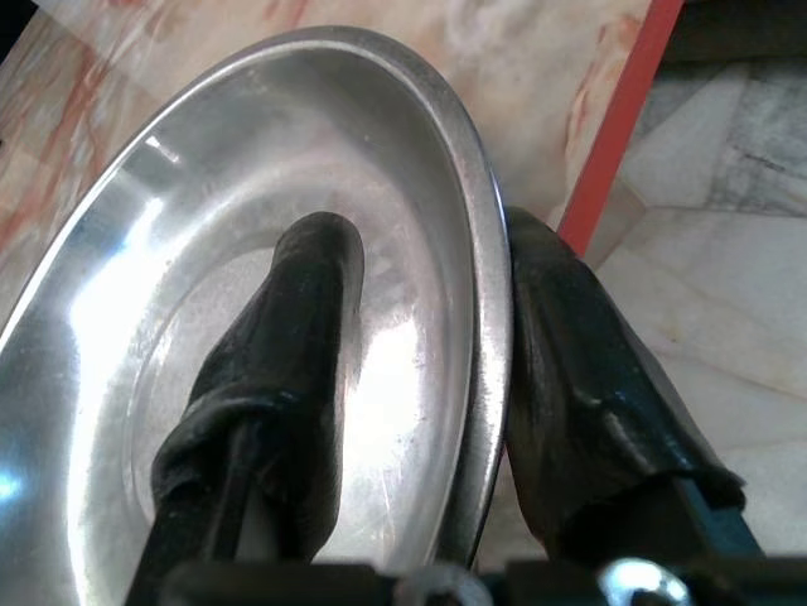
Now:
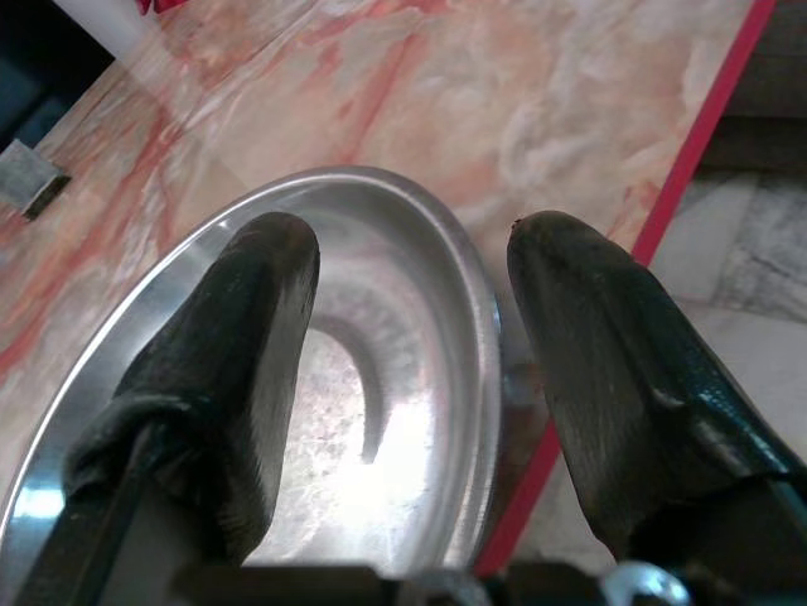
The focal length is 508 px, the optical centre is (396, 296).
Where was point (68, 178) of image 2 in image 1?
[1, 142]
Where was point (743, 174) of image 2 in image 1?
[732, 66]
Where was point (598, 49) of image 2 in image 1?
out of view
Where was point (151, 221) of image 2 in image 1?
[81, 171]
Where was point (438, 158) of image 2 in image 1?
hidden
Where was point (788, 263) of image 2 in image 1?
[783, 156]
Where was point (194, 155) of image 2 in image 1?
[121, 92]
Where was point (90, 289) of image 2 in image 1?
[25, 254]
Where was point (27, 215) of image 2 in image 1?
out of view
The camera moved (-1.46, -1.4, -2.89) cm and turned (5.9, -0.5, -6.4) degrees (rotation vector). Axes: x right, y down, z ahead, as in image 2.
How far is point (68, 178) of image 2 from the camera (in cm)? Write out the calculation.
Match in image 1: (1, 142)
Lens distortion: small
Without the rotation = (1, 142) rotated by (-5.9, 0.5, 6.4) degrees = (35, 157)
Disparity in x = 35 - 68 = -33 px
Pixels from centre = 35 - 396 = -361 px
Depth = (focal length * move right - pixels from centre * move ahead) / disparity = (508 * (-1.46) - (-361) * (-2.89)) / (-33) = (-741.68 - 1043.29) / (-33) = -1784.97 / (-33) = 54.1 cm
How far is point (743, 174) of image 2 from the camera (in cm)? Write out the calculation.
Match in image 1: (732, 66)
Lens distortion: small
Without the rotation = (732, 66) rotated by (-5.9, 0.5, 6.4) degrees = (746, 162)
Disparity in y = 162 - 174 = -12 px
Pixels from centre = 162 - 296 = -134 px
Depth = (focal length * move down - pixels from centre * move ahead) / disparity = (508 * (-1.4) - (-134) * (-2.89)) / (-12) = (-711.2 - 387.26) / (-12) = -1098.46 / (-12) = 91.5 cm
